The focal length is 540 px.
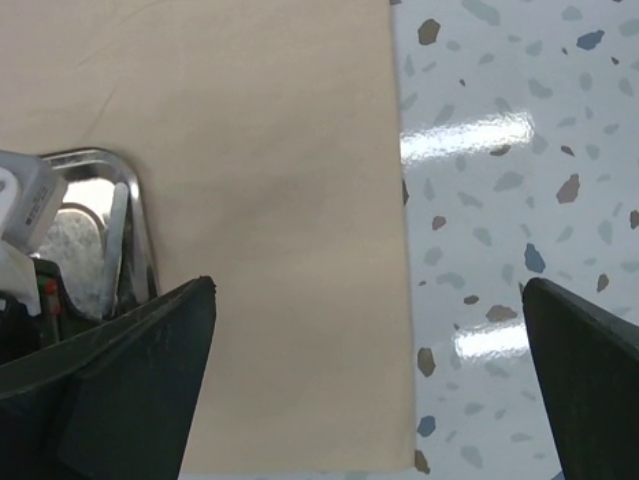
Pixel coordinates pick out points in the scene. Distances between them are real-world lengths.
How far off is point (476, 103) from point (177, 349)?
0.977 ft

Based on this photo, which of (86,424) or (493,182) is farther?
(493,182)

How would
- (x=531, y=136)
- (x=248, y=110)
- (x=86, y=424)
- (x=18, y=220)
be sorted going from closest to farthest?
(x=86, y=424), (x=18, y=220), (x=531, y=136), (x=248, y=110)

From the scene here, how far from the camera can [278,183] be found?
38.1cm

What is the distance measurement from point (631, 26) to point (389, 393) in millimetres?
303

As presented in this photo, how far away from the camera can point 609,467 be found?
9.2 centimetres

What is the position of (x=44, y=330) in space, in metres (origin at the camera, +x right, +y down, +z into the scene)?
(-0.141, 0.046, 0.292)

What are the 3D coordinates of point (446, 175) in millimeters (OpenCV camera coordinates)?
(88, -44, 365)

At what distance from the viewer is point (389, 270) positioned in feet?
1.223

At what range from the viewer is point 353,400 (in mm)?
381

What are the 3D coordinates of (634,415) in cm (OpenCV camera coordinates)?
(5.1, 2.9, 8.3)

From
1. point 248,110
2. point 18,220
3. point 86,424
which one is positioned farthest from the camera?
point 248,110

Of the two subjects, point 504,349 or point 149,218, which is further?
point 149,218

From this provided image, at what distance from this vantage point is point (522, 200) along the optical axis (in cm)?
35.8

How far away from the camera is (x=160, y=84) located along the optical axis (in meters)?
0.389

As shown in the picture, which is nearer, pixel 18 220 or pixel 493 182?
pixel 18 220

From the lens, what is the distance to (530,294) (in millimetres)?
142

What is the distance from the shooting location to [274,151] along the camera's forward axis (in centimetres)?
38.0

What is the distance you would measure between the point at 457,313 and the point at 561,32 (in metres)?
0.207

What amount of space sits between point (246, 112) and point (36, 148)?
0.156 m

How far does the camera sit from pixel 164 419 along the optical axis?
11.8 cm

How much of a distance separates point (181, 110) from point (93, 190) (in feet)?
0.278

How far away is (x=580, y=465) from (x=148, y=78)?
0.370 m
